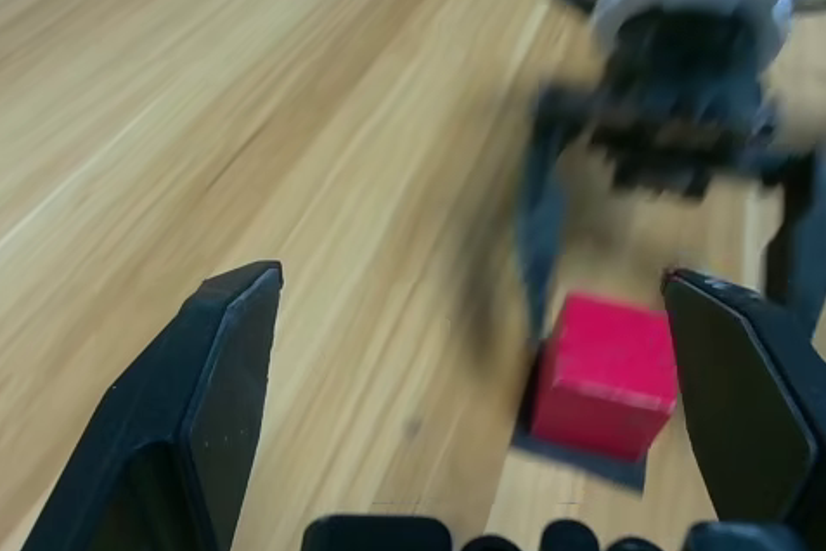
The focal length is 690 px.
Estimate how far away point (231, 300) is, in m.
0.100
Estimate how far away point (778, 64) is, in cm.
46.2
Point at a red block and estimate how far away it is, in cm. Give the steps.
Pixel: (608, 373)
Edges: (592, 450), (626, 307)
Span in pixels = √((626 - 592)² + (450 - 307)²) = 147 px
Real span ≈ 5.3 cm
Distance from the camera = focal length × real span / span in pixels = 690 × 5.3 / 147 = 24.9 cm
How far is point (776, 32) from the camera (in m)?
0.256
